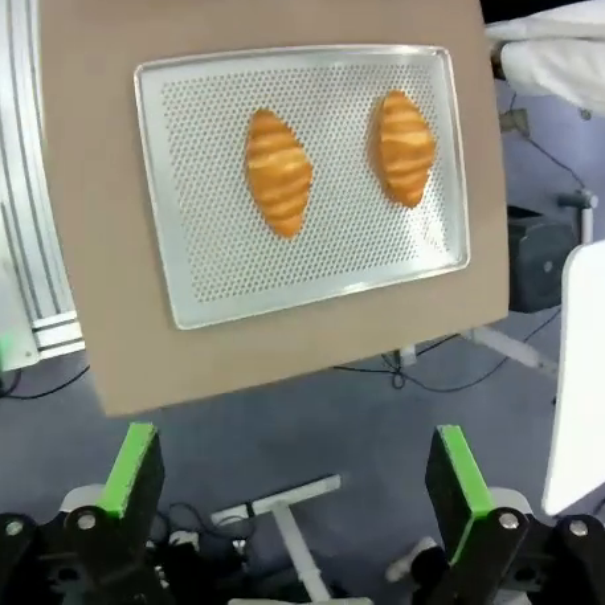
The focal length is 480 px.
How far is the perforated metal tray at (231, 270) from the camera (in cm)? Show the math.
Real span ≈ 31.1 cm
Edges: (289, 49), (323, 299)
Apparent span = √((323 − 289)² + (299 − 49)²) = 252 px
Distance from the camera = focal length × real span / apparent span = 480 × 31.1 / 252 = 59.2 cm
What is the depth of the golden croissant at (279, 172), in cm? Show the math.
Real span ≈ 13.1 cm
Edges: (279, 118), (279, 233)
Apparent span = 233 − 118 = 115 px
Distance from the camera = focal length × real span / apparent span = 480 × 13.1 / 115 = 54.7 cm
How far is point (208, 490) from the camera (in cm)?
164.1
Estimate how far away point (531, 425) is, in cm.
205.4
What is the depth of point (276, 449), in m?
1.677
